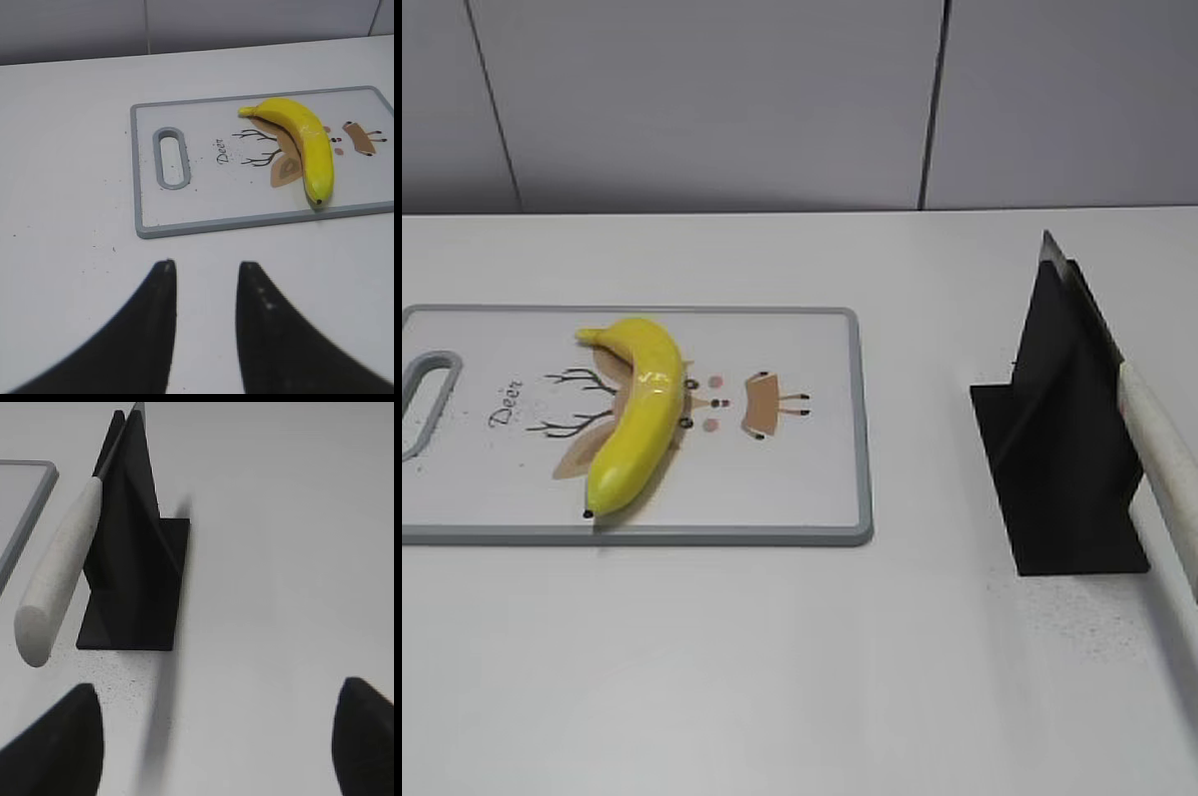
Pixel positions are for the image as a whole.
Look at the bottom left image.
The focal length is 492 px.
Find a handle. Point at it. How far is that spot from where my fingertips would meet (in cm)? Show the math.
Where the fingertips would meet: at (220, 721), depth ≈ 12.1 cm
Handle: at (59, 564), depth ≈ 25.2 cm
Forward = object depth - fingertip depth = 25.2 - 12.1 = 13.1 cm
Right of the fingertips ≈ -8.3 cm
Down from the fingertips ≈ -5.3 cm
Total distance = sqrt(forward^2 + right^2 + down^2) = sqrt(13.1^2 + (-8.3)^2 + (-5.3)^2) = 16.4 cm
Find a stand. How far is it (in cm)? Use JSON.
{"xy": [136, 571], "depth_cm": 39.0}
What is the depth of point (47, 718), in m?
0.098
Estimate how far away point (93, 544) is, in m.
0.309
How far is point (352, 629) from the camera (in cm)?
40.5
